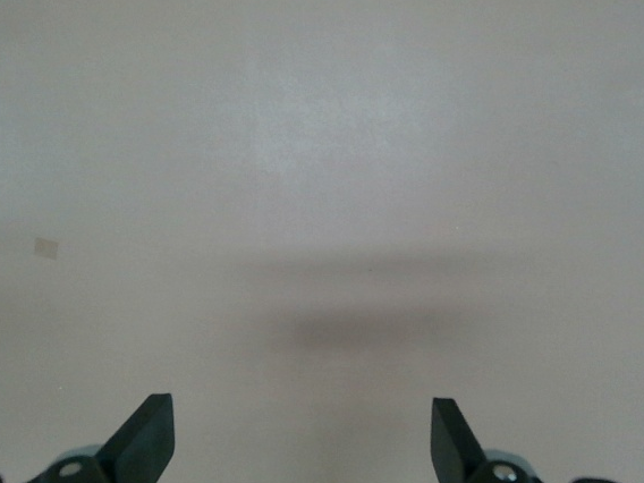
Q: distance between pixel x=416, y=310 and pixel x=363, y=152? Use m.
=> Just about 0.212 m.
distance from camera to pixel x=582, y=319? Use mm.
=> Depth: 555 mm.
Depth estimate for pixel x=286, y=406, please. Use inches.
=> About 23.2 in.
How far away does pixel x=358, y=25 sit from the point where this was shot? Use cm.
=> Approximately 52.1 cm.
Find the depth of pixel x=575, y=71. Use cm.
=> Around 51.5 cm.
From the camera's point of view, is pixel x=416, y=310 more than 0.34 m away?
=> Yes
